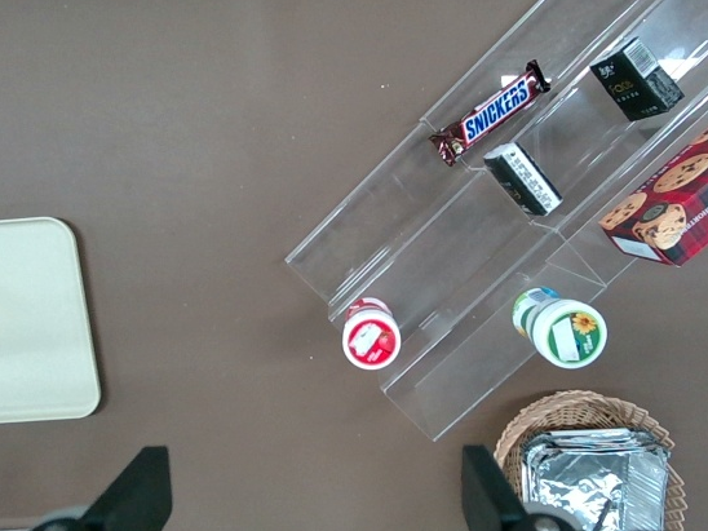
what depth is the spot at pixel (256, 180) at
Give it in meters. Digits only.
0.597
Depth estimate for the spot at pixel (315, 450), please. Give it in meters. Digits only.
0.642
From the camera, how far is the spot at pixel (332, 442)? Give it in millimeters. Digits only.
640
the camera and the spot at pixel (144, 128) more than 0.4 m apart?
Yep
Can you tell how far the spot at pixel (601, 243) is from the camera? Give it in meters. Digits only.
0.538
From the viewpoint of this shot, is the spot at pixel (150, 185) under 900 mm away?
Yep
